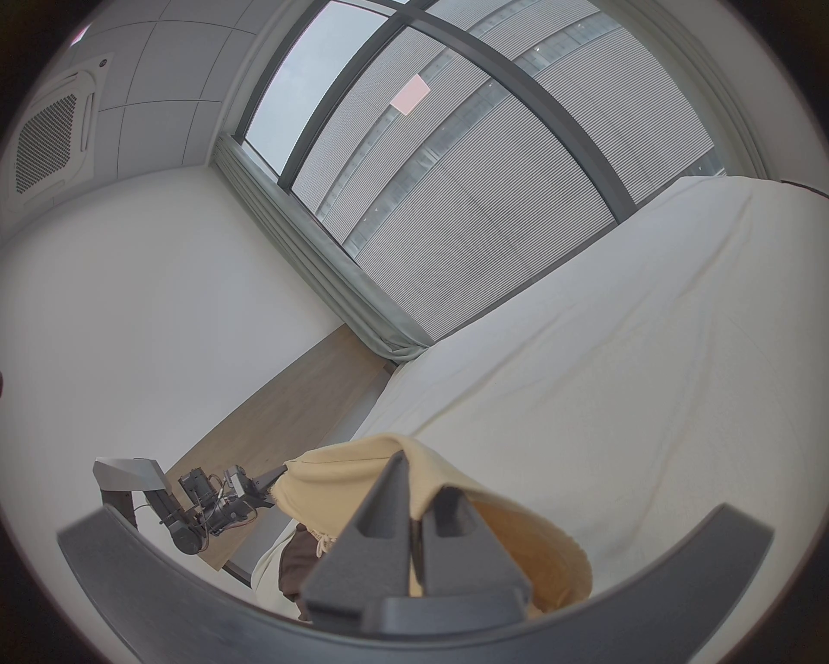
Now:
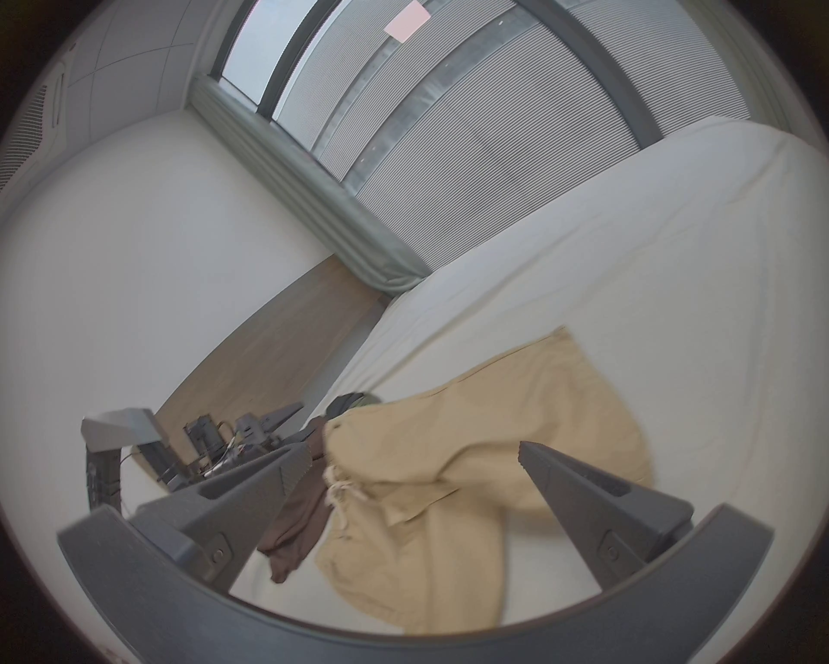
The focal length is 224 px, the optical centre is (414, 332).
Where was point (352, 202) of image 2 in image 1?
[363, 279]
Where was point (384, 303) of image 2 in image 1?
[390, 371]
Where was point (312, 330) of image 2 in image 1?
[324, 396]
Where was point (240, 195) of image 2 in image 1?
[259, 262]
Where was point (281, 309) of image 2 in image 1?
[297, 375]
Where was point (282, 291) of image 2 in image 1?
[298, 358]
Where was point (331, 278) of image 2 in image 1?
[342, 346]
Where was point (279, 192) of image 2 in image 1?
[296, 263]
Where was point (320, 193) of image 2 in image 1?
[334, 268]
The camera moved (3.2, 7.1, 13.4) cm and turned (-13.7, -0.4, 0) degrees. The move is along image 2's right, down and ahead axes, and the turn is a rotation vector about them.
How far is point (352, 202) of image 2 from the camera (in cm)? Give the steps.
Same point in image 1: (363, 279)
Lens distortion: too large to triangulate
Depth by eye ~ 110.5 cm
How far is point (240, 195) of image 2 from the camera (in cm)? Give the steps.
Same point in image 1: (259, 262)
Lens distortion: too large to triangulate
Depth by eye ~ 103.9 cm
